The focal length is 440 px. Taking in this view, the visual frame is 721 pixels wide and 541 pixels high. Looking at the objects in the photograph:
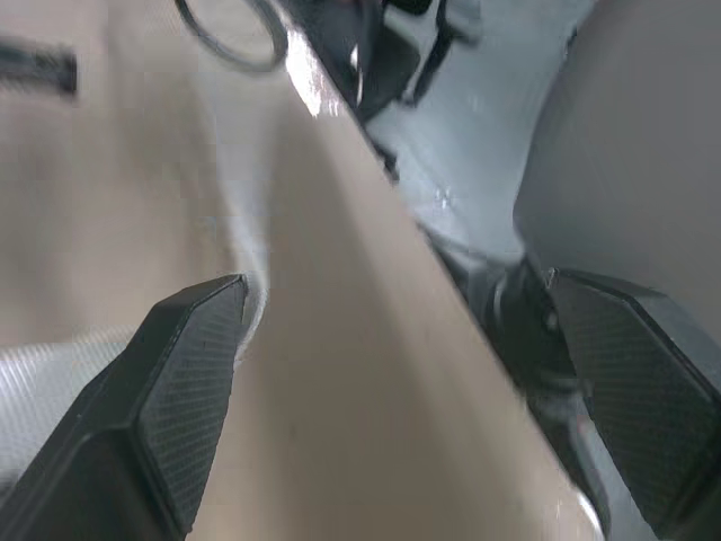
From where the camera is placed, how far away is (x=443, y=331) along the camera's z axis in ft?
0.718

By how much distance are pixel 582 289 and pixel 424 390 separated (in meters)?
0.119

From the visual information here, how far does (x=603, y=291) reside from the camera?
83mm

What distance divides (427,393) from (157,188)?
0.524 ft

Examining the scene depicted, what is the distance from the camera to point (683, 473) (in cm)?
6.3

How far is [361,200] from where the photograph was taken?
25.6cm

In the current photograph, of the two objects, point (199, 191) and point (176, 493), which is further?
point (199, 191)

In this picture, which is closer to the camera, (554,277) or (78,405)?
(78,405)

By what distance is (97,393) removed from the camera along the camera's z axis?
0.060 metres

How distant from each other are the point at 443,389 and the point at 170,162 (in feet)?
0.573

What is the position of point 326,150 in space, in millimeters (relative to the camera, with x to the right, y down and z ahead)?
(-23, -71, 271)

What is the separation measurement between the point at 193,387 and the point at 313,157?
8.24 inches

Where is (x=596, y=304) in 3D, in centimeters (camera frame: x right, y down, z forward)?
(4.5, 0.7, 8.5)

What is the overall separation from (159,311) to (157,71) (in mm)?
241

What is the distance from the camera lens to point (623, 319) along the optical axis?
0.076 metres

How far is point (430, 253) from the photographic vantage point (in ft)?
0.781

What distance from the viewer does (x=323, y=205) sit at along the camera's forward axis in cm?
24.4

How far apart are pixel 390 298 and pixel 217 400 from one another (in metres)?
0.144

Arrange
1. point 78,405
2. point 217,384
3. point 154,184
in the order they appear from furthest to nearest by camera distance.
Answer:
point 154,184, point 217,384, point 78,405

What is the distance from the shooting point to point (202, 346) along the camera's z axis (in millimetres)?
77

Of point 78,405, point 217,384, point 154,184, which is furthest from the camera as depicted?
point 154,184

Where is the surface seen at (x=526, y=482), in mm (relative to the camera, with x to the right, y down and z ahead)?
(68, 90, 183)
